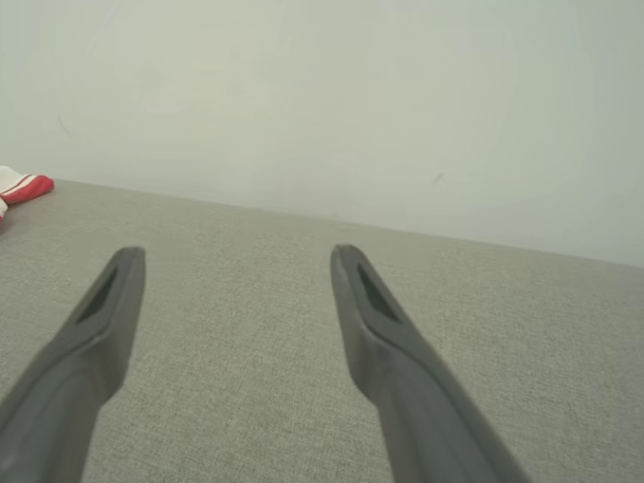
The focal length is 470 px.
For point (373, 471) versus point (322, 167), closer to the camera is point (373, 471).
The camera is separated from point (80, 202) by 45.2 cm.
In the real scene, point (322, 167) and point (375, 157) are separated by 6.7 cm, point to point.
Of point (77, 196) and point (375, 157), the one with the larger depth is point (375, 157).
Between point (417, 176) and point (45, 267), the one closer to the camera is point (45, 267).
